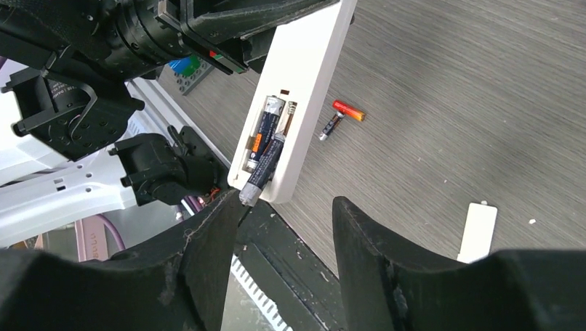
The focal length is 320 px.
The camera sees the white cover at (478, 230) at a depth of 30.8 cm.
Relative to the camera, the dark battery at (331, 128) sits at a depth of 39.3 cm.
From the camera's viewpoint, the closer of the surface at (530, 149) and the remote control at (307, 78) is the remote control at (307, 78).
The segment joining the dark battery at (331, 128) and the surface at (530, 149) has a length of 20.3 cm.
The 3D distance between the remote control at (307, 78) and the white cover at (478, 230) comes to 25.0 cm.
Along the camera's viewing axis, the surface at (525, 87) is 29.3 cm out.
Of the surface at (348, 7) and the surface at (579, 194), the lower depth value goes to the surface at (348, 7).
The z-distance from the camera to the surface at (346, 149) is 38.8 cm.
